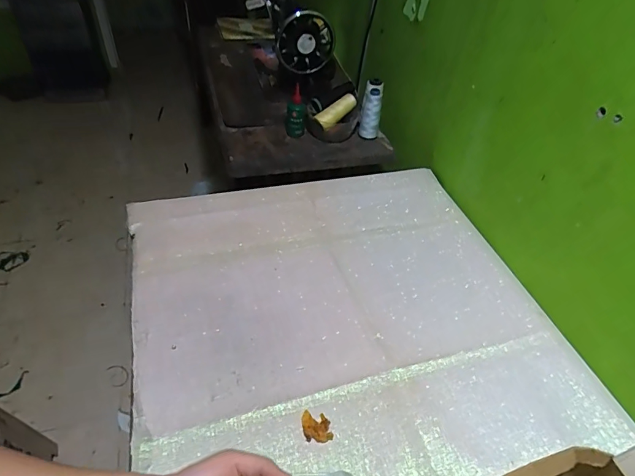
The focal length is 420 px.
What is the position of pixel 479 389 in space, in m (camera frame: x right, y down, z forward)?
(0.214, 0.200, 0.555)

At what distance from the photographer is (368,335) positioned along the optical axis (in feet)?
1.993

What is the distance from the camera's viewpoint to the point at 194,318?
1.976ft

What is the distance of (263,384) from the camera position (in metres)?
0.539

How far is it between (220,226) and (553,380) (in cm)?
55.7

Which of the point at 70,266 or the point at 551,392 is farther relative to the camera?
the point at 70,266

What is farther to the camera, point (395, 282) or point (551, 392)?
point (395, 282)

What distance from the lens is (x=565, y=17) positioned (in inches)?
20.90

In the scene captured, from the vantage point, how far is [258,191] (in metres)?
0.813

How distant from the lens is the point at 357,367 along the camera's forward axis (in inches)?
22.28

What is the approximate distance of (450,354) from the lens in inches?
23.07

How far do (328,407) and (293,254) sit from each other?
269 millimetres

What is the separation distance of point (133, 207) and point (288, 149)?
0.344m

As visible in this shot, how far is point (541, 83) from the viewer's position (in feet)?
1.906

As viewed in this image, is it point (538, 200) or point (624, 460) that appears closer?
point (624, 460)

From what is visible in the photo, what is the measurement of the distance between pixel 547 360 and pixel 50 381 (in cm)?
130.7

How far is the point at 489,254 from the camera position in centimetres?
72.8

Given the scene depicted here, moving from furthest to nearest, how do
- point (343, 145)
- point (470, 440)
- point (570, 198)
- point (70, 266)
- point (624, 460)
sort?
point (70, 266), point (343, 145), point (570, 198), point (470, 440), point (624, 460)

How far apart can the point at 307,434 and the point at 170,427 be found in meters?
0.162

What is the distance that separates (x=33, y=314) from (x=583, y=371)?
155.3 centimetres

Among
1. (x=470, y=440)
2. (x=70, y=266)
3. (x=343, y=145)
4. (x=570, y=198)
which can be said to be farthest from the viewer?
(x=70, y=266)

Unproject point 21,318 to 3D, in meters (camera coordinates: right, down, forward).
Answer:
(-0.977, 0.264, 1.383)

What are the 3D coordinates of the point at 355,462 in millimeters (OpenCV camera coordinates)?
(43, 255, 476)
